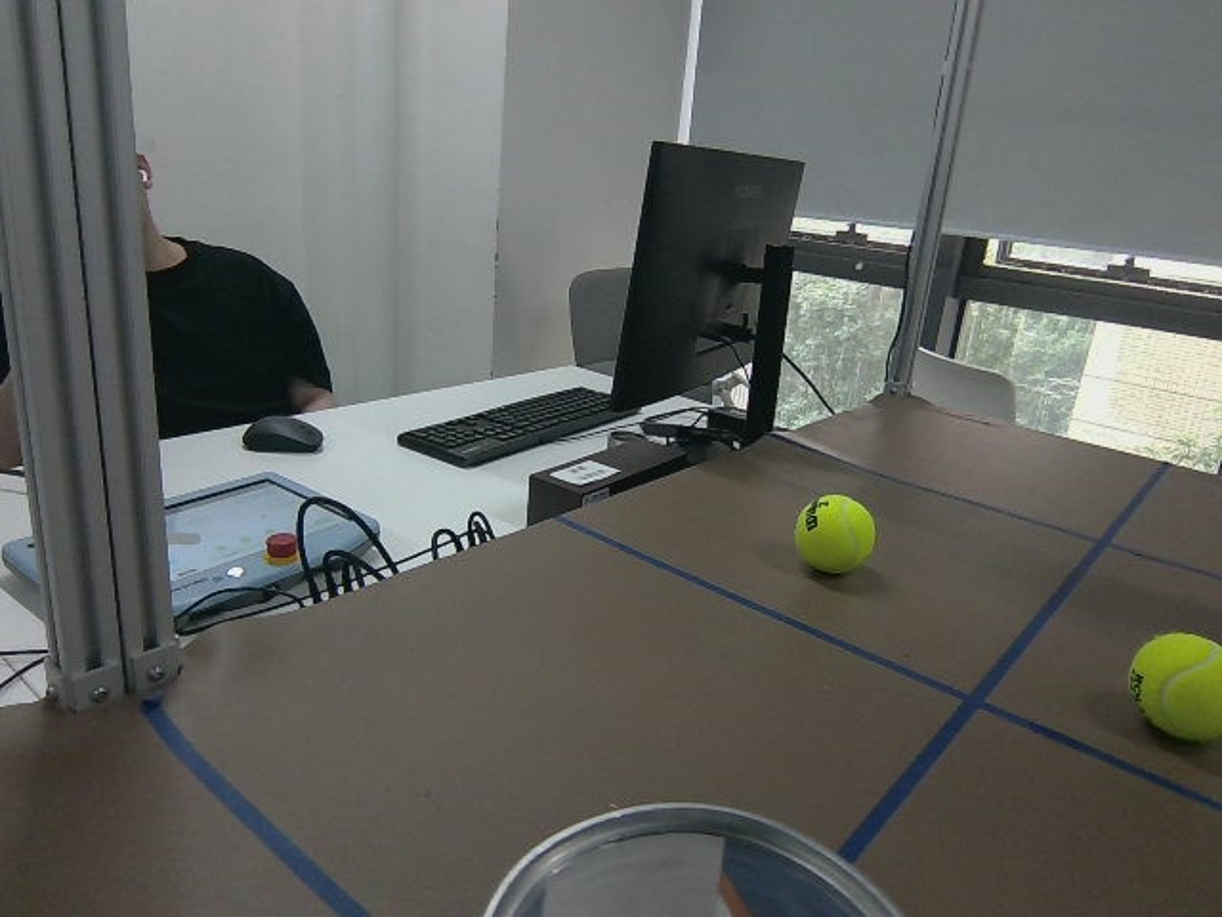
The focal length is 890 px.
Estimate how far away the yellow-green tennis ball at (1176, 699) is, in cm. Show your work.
Real size ≈ 6.7 cm
Edge pixels: (1176, 633), (1176, 736)
Size in the image = 736 - 633 = 103 px
Distance from the camera = focal length * real size / size in the image = 890 * 6.7 / 103 = 57.9 cm
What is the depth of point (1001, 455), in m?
1.160
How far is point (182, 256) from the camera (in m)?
1.492
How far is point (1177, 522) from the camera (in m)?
0.987
